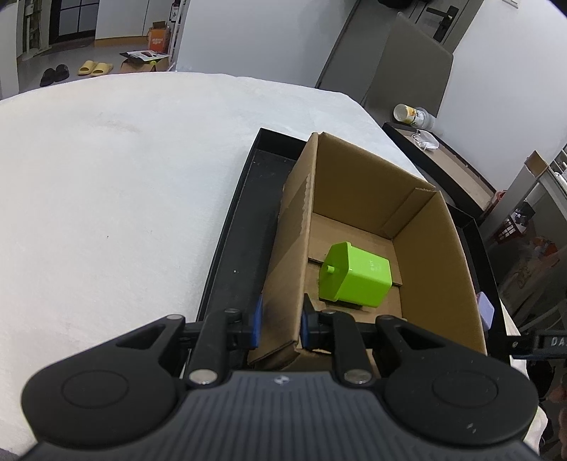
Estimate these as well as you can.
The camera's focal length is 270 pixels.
Query: So how far away from us is the black tray at (241, 241) in this picture?
A) 67 mm
B) 248 mm
C) 35 mm
D) 129 mm
Result: B
Query: Distance between the green cube at (354, 281) and the bottle at (412, 115) please
A) 1292 mm
B) 774 mm
Result: B
Query: Let me know the depth of the green cube at (354, 281).
A) 111 mm
B) 199 mm
Result: B
Query: In this picture, how far from the camera is the bottle at (412, 115)?
A) 720 mm
B) 1476 mm
Result: A
Query: Quick check: how far is the black tray at (241, 241) from the surface at (367, 196)?
A) 138 mm
B) 255 mm
C) 472 mm
D) 872 mm
Result: A
Query: For this image, determine the depth of the brown cardboard box at (436, 255).
A) 352 mm
B) 219 mm
Result: B
Query: How far back from the lens is the white cloth-covered table at (106, 185)?
A) 339 mm
B) 239 mm
Result: B
Query: i need the depth for the surface at (352, 27)
A) 708 mm
B) 1148 mm
Result: B
